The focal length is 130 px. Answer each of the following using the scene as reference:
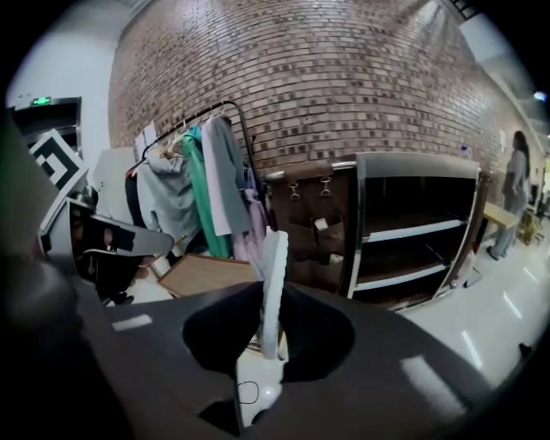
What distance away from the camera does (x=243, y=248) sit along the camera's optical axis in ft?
2.57

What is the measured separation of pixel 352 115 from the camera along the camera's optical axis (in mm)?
638

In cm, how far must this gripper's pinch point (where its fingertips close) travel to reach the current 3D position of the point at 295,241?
40.0

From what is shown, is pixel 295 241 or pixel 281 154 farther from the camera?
pixel 281 154

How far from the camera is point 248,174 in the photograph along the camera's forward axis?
684mm

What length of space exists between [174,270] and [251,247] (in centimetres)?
52.1

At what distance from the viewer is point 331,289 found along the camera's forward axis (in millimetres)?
573

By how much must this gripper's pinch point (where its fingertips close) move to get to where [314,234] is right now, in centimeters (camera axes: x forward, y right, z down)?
(32.8, 13.8, 0.0)

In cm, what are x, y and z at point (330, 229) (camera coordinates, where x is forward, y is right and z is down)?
(40.6, 17.9, 3.4)

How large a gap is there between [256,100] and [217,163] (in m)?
0.63

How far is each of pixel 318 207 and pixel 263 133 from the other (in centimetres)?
68.1

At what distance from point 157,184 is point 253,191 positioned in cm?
69.5

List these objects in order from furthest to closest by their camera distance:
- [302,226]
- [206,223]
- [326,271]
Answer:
[206,223] > [326,271] > [302,226]

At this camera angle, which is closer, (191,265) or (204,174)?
(204,174)

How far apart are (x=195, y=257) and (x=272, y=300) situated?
0.86 m

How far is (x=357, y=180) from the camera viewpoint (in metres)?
0.36

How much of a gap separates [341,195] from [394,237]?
319 millimetres

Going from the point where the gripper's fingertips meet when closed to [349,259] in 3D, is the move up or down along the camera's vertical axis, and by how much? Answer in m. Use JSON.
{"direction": "down", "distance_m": 0.124}

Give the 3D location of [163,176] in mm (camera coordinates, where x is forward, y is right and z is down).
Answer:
(722, -788, -297)

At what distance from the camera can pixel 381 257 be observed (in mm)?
627

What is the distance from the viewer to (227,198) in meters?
0.52

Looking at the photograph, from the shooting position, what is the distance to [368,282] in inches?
21.38

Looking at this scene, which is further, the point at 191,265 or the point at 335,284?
the point at 191,265

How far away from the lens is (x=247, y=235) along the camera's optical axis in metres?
0.73

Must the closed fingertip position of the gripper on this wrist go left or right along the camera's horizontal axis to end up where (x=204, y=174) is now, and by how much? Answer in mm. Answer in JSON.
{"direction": "left", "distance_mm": 329}

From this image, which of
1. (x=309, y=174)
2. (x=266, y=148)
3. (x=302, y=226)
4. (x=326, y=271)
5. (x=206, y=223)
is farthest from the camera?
(x=266, y=148)

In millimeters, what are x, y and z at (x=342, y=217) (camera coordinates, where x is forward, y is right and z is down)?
(432, 237, -3)
